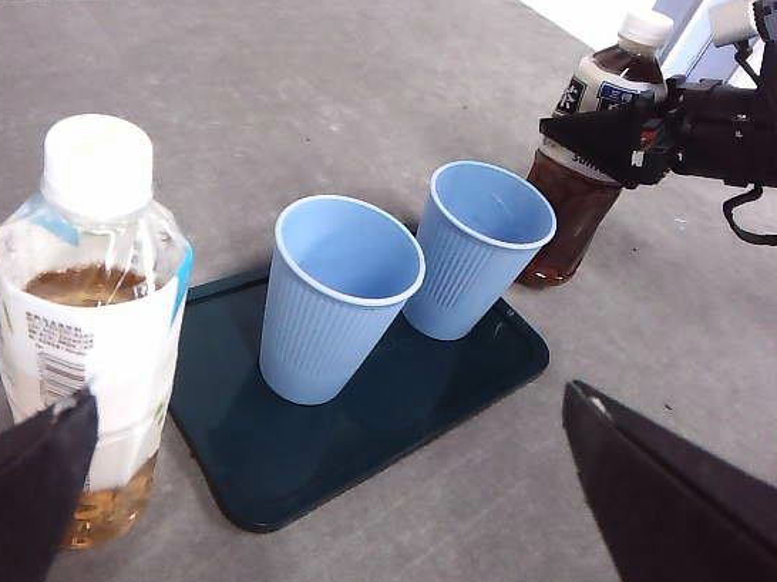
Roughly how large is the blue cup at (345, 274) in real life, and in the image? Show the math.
Physical size ~ 12.1 cm
Endpoints: (331, 399), (355, 199)
Size in pixels = sqrt((355 - 331)**2 + (399 - 199)**2) = 201 px
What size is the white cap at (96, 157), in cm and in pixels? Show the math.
Physical size ~ 3.2 cm
Endpoints: (96, 114), (96, 219)
Size in pixels = 219 - 114 = 105 px
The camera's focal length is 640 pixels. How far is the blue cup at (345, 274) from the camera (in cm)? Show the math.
Depth = focal length * physical size / size in pixels = 640 * 12.1 / 201 = 38.5 cm
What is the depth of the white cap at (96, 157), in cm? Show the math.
Depth = focal length * physical size / size in pixels = 640 * 3.2 / 105 = 19.5 cm
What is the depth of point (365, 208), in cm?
37.3
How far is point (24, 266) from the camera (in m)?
0.199
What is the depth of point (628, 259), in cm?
60.9
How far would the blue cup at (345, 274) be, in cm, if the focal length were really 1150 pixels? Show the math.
Depth = focal length * physical size / size in pixels = 1150 * 12.1 / 201 = 69.2 cm
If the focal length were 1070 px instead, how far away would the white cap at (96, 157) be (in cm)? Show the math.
Depth = focal length * physical size / size in pixels = 1070 * 3.2 / 105 = 32.6 cm
